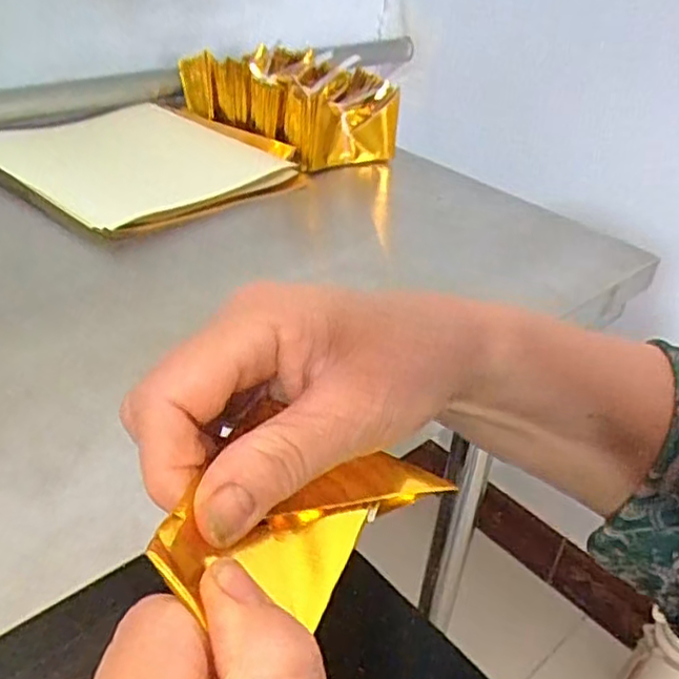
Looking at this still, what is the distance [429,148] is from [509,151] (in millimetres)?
164

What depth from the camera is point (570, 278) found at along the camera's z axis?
21.57 inches

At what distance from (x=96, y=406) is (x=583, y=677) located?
2.972 ft

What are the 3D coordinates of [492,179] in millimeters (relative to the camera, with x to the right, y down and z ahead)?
(265, -278, 1192)

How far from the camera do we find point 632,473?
29.7cm

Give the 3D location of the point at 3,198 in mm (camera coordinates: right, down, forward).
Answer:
(-305, -128, 624)

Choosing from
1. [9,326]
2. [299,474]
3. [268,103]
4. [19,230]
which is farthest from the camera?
[268,103]

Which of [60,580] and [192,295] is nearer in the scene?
[60,580]

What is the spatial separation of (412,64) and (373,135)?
39.9cm

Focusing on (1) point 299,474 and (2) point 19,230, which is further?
(2) point 19,230

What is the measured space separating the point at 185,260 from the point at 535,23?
53.3 cm

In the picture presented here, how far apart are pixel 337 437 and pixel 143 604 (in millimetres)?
70

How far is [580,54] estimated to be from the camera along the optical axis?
0.769 metres

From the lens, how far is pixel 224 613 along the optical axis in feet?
0.509

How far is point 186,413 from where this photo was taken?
19.6 cm

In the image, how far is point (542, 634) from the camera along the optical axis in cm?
103.0

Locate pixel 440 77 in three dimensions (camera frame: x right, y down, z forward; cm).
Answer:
(15.9, -41.0, 107.5)

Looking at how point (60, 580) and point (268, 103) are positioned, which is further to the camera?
point (268, 103)

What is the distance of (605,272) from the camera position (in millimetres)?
555

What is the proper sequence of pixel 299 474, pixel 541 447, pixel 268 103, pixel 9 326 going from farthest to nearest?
pixel 268 103 > pixel 9 326 > pixel 541 447 > pixel 299 474

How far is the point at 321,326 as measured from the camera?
0.212 meters

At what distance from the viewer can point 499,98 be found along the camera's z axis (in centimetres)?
104.0

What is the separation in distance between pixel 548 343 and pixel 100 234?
401 mm
